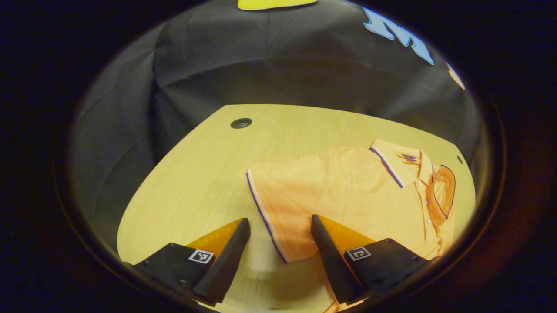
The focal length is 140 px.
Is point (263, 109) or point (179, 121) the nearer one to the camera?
point (263, 109)

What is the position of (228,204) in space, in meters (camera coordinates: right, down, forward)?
(-0.068, 0.069, 0.173)

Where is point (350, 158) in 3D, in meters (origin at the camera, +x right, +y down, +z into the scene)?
(0.119, -0.001, 0.207)

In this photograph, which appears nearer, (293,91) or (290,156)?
(290,156)

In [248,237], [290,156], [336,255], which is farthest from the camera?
[290,156]

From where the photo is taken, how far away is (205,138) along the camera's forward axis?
11.78 inches

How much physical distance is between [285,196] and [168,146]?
83.7cm

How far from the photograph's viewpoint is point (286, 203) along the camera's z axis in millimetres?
162

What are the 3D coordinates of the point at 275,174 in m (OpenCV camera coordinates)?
(-0.003, 0.023, 0.187)

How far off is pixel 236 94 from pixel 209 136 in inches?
9.21

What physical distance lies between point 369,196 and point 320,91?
36.9 centimetres

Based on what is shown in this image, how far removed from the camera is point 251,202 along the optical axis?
175mm

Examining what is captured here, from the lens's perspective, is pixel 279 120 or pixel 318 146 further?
pixel 279 120

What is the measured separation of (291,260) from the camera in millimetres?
109

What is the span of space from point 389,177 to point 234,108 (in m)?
0.472

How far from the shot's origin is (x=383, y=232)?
0.357ft

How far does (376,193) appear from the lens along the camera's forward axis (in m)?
0.160

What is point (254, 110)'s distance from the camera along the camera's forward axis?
399 millimetres

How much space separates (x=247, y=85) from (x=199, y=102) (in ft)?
0.770

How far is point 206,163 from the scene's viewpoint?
235 millimetres

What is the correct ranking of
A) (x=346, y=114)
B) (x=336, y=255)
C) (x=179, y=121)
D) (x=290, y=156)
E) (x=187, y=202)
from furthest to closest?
(x=179, y=121)
(x=346, y=114)
(x=290, y=156)
(x=187, y=202)
(x=336, y=255)

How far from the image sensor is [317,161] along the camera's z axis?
203mm

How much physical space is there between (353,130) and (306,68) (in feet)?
0.805
